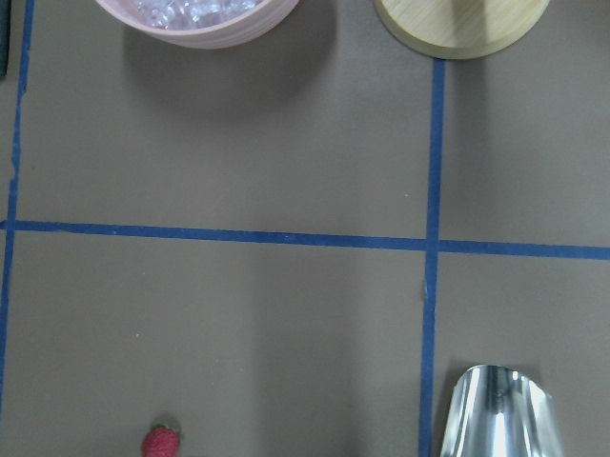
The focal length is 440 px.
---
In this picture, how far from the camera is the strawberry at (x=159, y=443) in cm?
37.6
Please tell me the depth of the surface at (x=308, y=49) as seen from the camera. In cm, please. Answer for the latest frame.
39.2
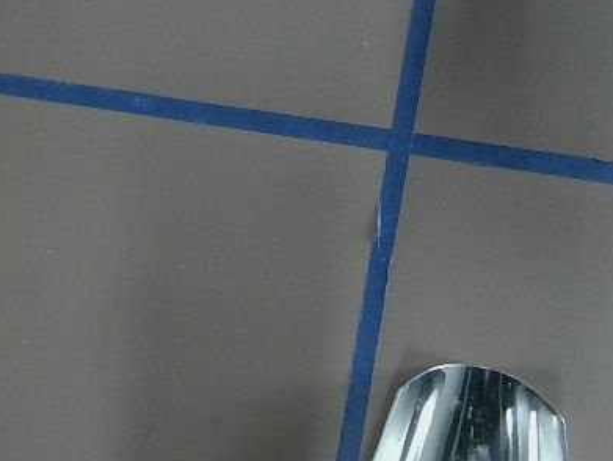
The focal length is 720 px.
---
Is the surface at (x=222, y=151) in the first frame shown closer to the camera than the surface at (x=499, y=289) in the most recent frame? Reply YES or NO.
NO
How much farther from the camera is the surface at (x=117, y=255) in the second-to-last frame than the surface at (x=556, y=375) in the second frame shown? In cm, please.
9.9
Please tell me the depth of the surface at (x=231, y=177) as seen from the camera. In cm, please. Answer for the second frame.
33.7
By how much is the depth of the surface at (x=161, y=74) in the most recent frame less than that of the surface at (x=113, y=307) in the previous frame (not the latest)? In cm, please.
6.4
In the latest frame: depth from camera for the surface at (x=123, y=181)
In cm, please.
34.4
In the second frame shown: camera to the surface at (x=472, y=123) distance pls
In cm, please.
32.5
